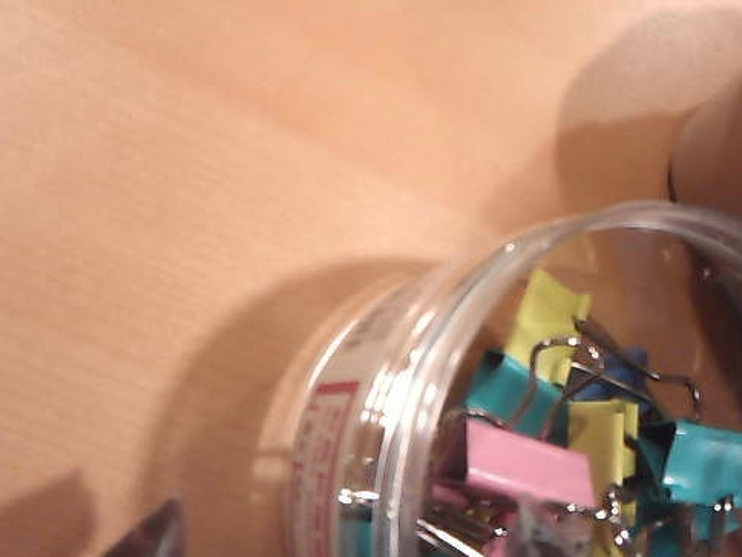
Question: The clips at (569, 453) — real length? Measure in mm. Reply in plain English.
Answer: In the real world, the longest dimension of the clips at (569, 453) is about 27 millimeters.

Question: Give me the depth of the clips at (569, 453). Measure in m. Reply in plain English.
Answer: The clips at (569, 453) sits 0.126 meters from the camera.

